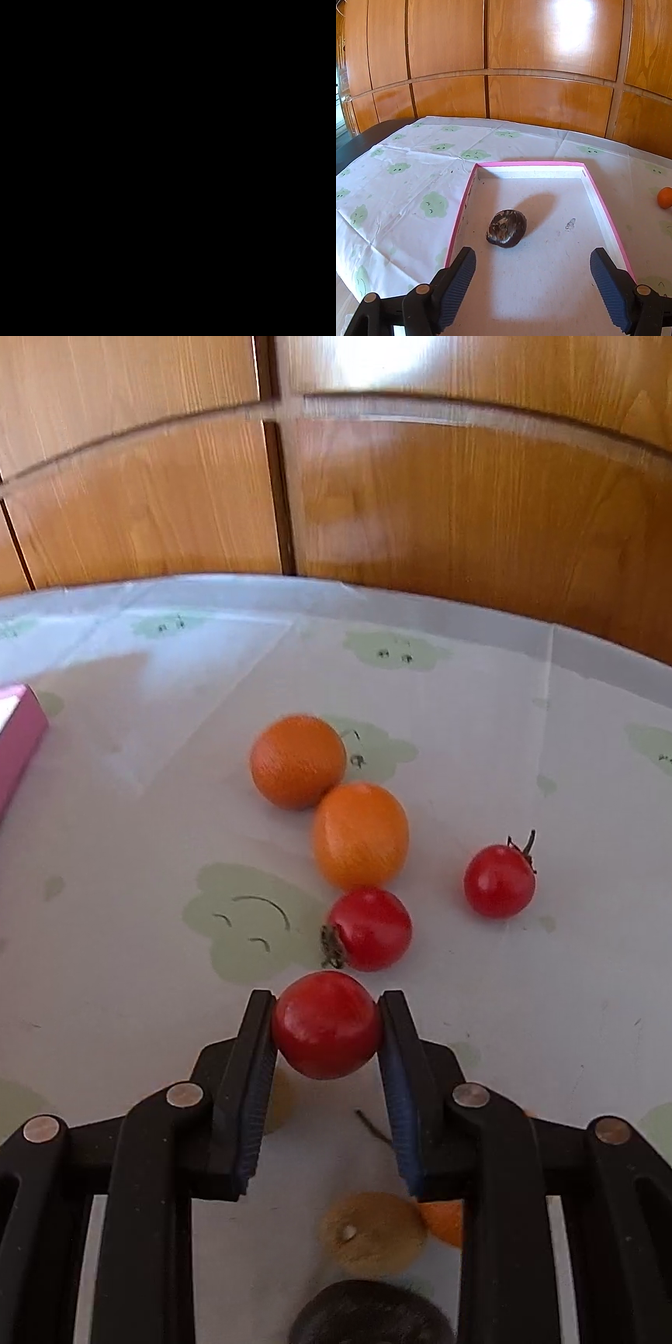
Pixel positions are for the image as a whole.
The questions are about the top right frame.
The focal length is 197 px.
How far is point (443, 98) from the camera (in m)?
0.601
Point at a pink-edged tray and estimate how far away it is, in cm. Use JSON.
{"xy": [530, 163], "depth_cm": 32.5}
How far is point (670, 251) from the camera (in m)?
0.233
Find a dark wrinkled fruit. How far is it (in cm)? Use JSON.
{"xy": [506, 232], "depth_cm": 21.5}
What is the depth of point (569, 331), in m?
0.156
